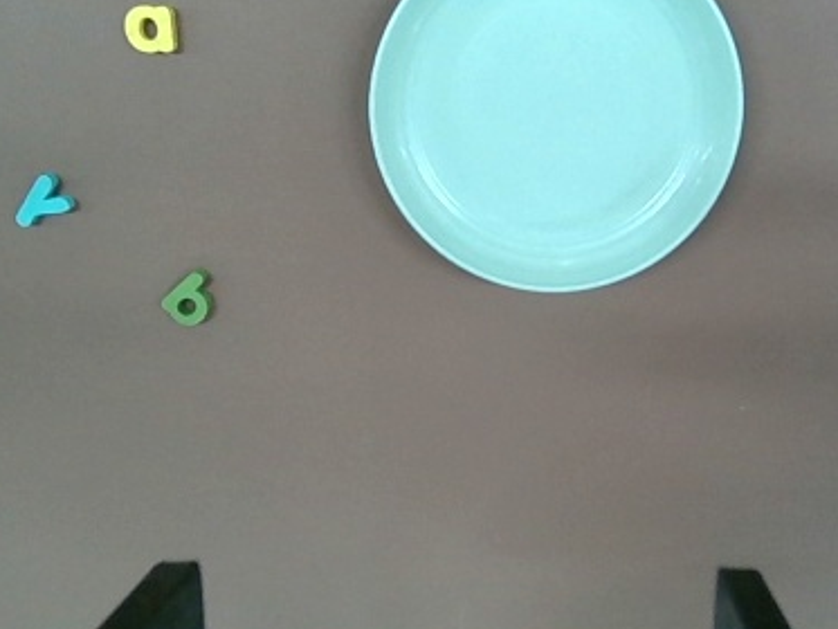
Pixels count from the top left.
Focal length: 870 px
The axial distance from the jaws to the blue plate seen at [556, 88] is 0.329 m.
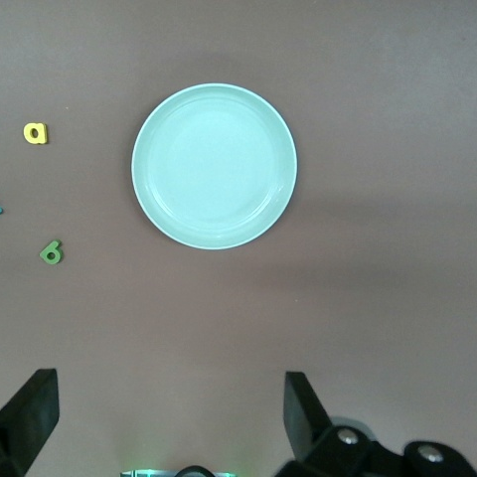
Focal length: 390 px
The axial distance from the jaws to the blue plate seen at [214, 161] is 0.330 m.
